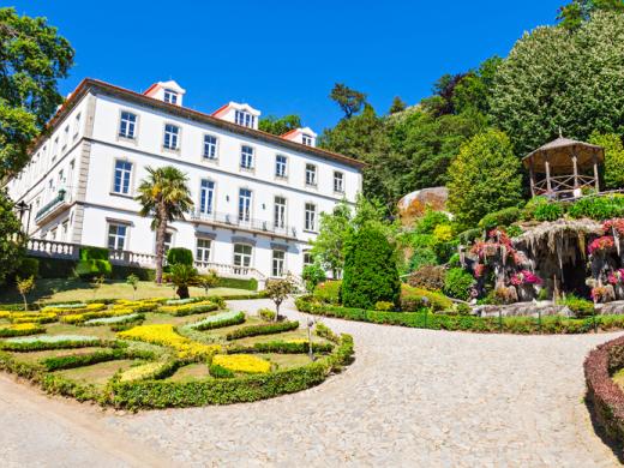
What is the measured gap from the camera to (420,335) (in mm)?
19535

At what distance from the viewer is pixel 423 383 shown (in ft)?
42.8

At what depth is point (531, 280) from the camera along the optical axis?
86.9ft

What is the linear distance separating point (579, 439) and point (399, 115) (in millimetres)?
73082

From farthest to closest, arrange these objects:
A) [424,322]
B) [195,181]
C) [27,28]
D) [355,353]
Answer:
1. [195,181]
2. [27,28]
3. [424,322]
4. [355,353]

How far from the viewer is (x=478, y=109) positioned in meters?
56.8

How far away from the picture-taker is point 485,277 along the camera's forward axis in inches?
1157

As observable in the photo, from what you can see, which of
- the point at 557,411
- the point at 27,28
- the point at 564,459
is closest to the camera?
the point at 564,459

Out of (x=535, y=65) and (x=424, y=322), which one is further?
(x=535, y=65)

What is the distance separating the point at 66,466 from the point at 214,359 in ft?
19.7

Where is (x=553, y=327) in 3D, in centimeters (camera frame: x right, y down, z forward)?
(865, 333, 1941)

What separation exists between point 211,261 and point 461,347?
24722 mm

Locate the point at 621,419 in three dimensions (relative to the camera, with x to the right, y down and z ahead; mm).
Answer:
(4571, 2746, 7958)

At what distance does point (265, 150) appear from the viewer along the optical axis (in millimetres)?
44480

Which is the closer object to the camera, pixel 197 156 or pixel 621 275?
pixel 621 275

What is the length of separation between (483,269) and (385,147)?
2954 cm

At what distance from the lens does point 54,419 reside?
10868 millimetres

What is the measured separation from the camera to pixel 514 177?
39.0 metres

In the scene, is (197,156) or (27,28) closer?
(27,28)

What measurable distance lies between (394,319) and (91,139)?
80.0ft

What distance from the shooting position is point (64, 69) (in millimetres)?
29605

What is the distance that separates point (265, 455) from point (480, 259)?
22.1 m

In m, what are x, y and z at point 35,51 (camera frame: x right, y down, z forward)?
(-13.24, -8.80, 27.93)
